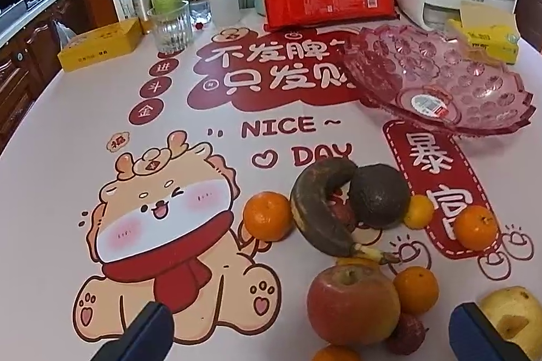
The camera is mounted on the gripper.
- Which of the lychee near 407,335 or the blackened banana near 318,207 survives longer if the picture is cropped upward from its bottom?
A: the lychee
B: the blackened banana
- B
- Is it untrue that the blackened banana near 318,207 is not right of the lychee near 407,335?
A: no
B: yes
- A
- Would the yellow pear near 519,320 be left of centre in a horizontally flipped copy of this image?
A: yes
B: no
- A
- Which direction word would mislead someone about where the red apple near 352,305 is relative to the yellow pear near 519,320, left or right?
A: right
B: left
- A
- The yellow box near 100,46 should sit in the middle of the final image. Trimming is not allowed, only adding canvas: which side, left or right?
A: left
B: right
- A
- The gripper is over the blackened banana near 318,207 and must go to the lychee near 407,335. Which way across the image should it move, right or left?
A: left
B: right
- B
